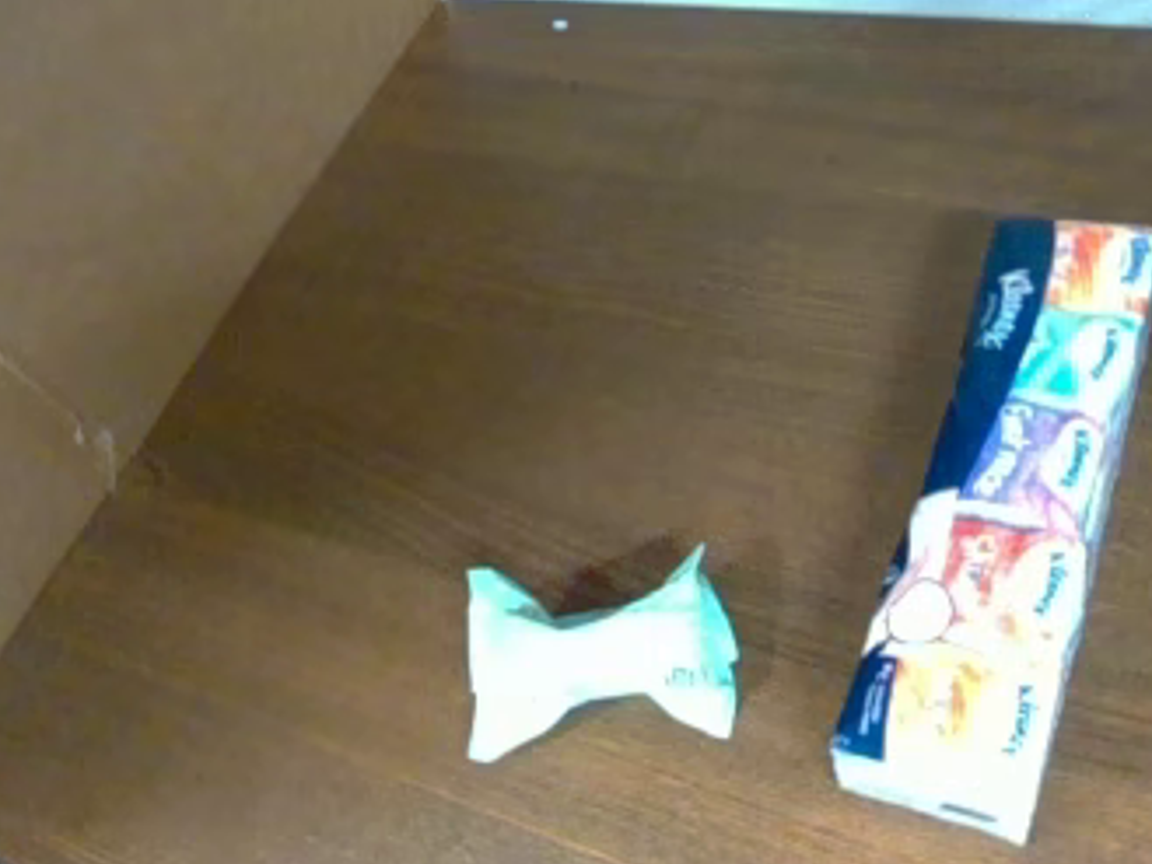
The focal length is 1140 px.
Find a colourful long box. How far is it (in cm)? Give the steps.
Position in the image: (982, 606)
Edge pixels: (927, 490), (1098, 539)
Apparent span = √((1098 - 927)² + (539 - 490)²) = 178 px
True span ≈ 6.7 cm
Distance = focal length · true span / apparent span = 1140 · 6.7 / 178 = 42.9 cm
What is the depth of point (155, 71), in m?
0.621
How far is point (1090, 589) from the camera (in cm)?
47.3
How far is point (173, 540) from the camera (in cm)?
62.2
